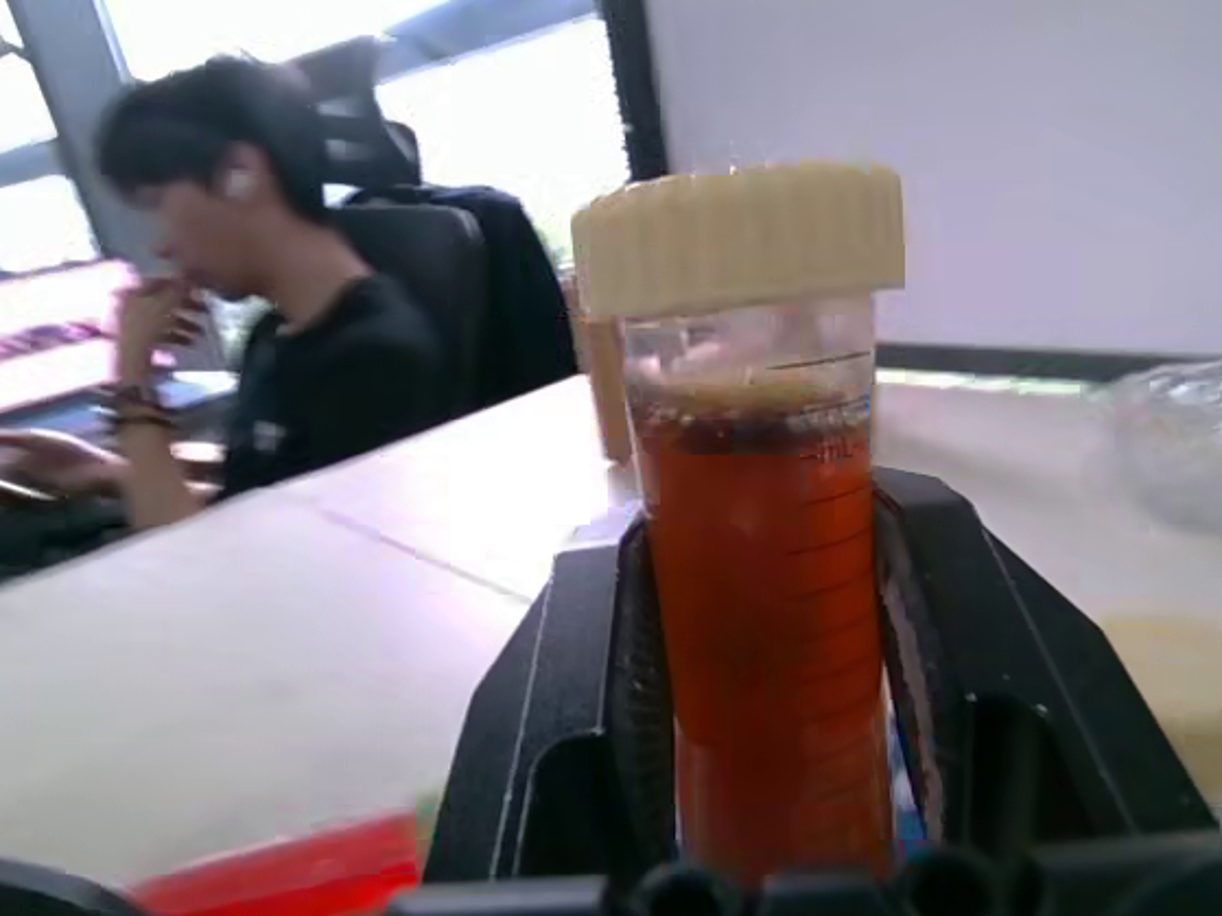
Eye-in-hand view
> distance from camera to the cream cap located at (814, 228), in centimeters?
That's 7.3 centimeters.
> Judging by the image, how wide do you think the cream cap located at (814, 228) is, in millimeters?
11 millimeters
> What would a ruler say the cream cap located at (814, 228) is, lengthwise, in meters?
I make the cream cap located at (814, 228) about 0.030 meters.
